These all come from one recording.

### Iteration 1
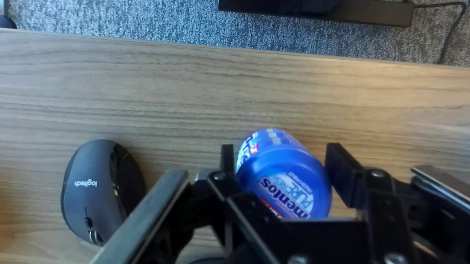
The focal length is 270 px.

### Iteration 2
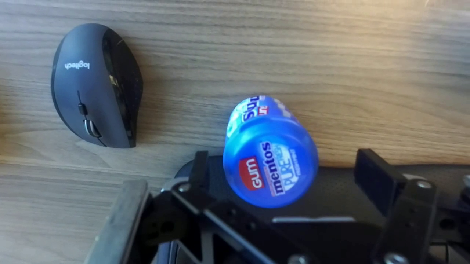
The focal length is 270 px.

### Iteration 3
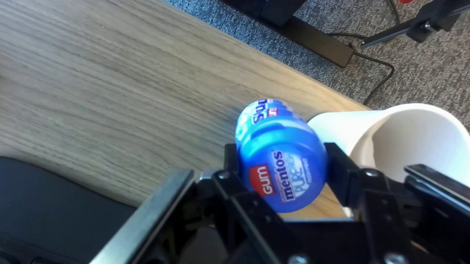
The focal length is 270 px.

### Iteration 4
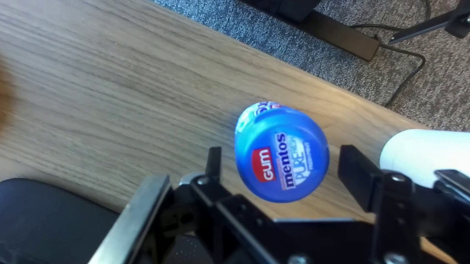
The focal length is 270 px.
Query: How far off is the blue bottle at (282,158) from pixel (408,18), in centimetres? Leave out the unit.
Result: 104.7
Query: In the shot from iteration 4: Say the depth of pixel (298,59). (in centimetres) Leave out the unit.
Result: 94.7
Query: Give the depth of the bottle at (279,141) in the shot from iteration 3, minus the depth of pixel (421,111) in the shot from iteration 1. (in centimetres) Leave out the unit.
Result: -9.0
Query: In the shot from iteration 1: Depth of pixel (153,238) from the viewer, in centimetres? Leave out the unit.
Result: 8.7
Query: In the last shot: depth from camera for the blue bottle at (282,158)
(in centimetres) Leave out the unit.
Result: 14.1
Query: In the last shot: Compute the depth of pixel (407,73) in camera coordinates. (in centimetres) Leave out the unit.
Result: 94.1
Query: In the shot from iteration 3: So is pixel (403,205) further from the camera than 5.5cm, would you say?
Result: yes
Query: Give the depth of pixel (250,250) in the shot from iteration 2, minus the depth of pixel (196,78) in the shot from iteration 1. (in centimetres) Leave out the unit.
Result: -16.5
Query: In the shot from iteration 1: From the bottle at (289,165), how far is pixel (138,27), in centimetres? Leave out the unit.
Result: 98.9
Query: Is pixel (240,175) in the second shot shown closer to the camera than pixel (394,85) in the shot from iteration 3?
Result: yes
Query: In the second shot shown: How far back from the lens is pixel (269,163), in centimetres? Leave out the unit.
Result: 14.5
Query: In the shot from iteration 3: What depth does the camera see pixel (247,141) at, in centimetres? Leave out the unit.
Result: 15.1
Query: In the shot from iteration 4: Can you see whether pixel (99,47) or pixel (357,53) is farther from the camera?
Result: pixel (357,53)
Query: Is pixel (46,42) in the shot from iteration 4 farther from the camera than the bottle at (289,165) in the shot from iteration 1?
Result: yes
